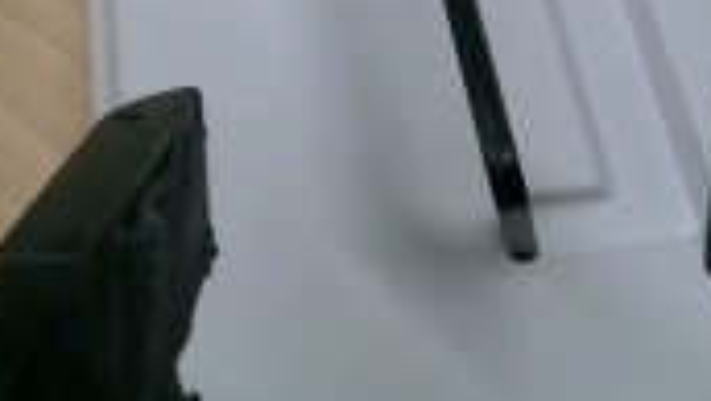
Operator: How far does the spot at 584,307 lie from the point of view of this shot? (Unit: cm)
Robot: 20.2 centimeters.
Operator: How far does the spot at 241,59 lie from the point of view of this shot? (Unit: cm)
Robot: 20.6 centimeters.
Operator: How far does the spot at 328,138 lie from the point of view of this shot? (Unit: cm)
Robot: 20.3 centimeters.
Operator: How far does the spot at 130,150 lie from the point of view of this shot? (Unit: cm)
Robot: 8.6 centimeters.
